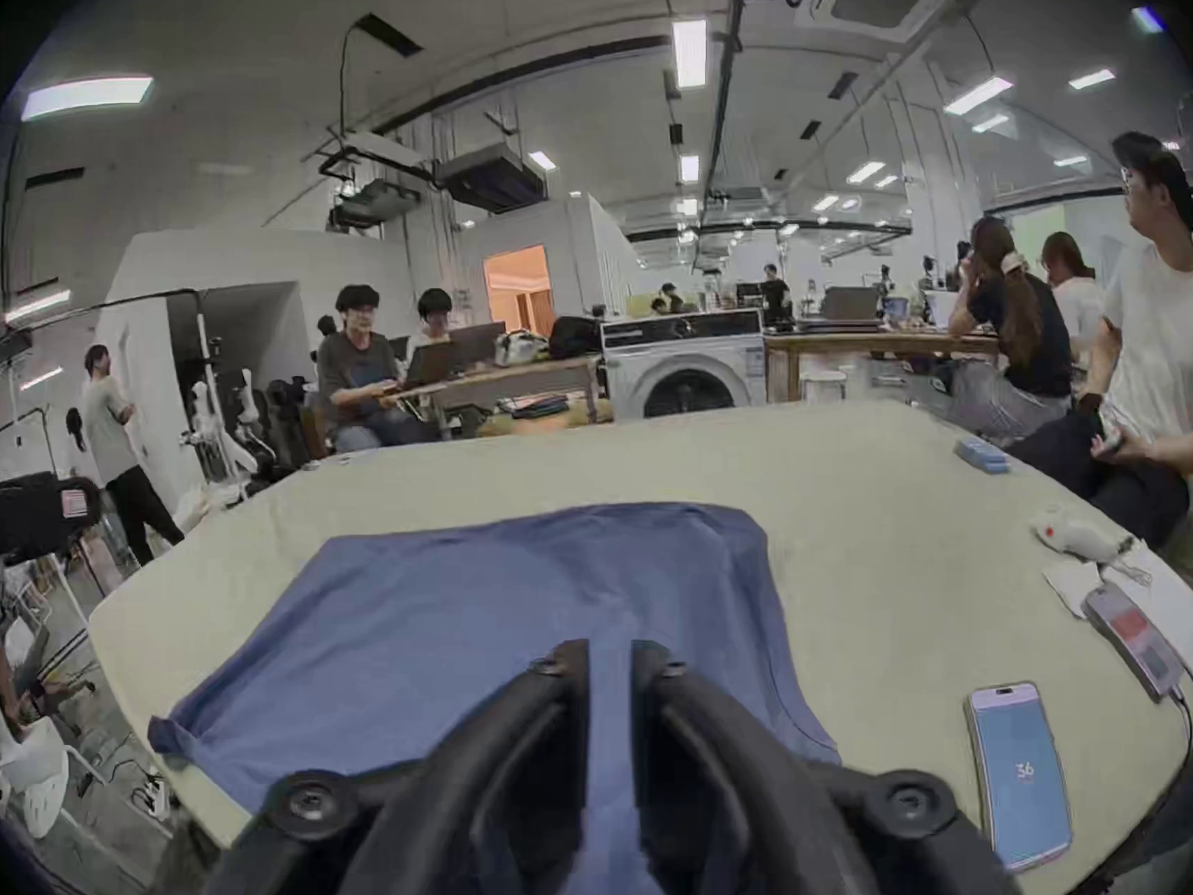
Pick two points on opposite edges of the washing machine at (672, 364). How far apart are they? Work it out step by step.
True size ~ 58.0 cm
Edge pixels: (606, 371), (764, 355)
Size in pixels = sqrt((764 - 606)**2 + (371 - 355)**2) = 159 px
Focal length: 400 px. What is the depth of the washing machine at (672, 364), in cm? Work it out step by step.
Distance = focal length * true size / size in pixels = 400 * 58.0 / 159 = 145.9 cm
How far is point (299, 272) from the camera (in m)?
3.589
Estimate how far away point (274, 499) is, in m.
0.873
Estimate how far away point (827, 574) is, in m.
0.361
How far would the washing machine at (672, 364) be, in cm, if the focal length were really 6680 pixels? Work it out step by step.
Distance = focal length * true size / size in pixels = 6680 * 58.0 / 159 = 2436.7 cm
